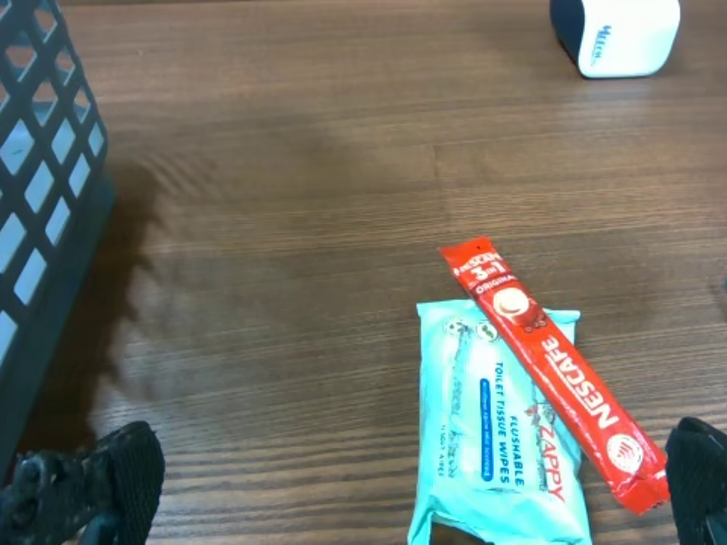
To drag the red stick packet at (624, 454) away from the mint wipes packet at (500, 491), should I pull it rightward in the picture? Answer: Yes
If I want to set a napkin beside the red stick packet at (624, 454) on the side facing the mint wipes packet at (500, 491), which side of the red stick packet at (624, 454) is that in the image, right or left? Answer: Left
